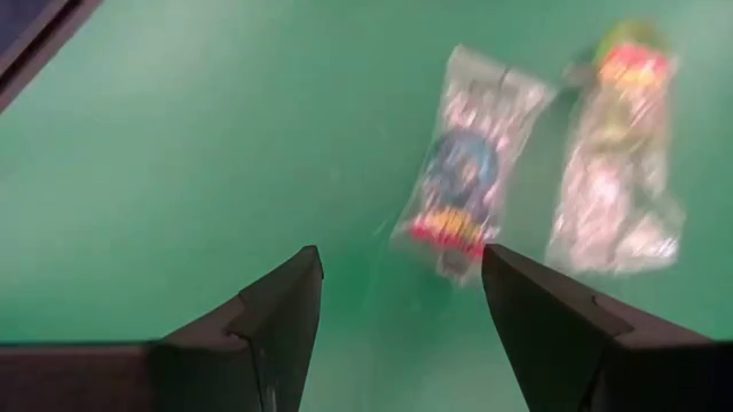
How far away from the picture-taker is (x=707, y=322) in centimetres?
12.3

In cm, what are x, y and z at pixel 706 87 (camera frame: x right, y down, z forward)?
(11.9, -4.1, 12.8)

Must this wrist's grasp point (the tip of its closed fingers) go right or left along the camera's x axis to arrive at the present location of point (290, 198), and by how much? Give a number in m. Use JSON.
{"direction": "left", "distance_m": 0.039}

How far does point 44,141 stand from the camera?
155 millimetres

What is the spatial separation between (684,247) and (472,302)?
0.074m

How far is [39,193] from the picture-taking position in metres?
0.154

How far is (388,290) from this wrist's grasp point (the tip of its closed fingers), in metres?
0.029

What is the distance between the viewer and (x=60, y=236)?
0.498 feet

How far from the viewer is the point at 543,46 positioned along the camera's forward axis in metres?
0.135

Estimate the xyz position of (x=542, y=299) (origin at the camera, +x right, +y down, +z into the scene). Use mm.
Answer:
(36, 19, 75)

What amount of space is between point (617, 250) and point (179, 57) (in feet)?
0.598

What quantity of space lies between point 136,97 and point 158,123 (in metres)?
0.015

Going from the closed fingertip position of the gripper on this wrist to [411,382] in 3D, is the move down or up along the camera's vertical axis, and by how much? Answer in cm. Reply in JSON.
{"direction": "down", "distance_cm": 4.5}

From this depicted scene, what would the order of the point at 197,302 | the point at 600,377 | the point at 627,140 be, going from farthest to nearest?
the point at 197,302 → the point at 627,140 → the point at 600,377

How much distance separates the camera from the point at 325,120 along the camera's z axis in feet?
0.467

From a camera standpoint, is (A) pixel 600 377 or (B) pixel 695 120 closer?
(A) pixel 600 377

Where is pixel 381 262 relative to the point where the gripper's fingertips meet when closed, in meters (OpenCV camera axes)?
(-0.004, 0.003, 0.027)

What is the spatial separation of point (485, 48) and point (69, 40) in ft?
0.567

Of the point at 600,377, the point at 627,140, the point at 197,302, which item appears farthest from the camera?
the point at 197,302

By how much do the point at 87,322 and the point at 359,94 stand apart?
0.464ft

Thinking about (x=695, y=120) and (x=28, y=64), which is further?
(x=28, y=64)

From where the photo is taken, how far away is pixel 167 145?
0.489ft

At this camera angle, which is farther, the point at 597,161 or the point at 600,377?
the point at 597,161

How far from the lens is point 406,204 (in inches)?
5.38

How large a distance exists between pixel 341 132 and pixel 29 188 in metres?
0.135

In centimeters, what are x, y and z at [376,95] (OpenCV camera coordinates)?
(0.5, -4.2, 14.1)

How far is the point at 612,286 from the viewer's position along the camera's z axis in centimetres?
12.7
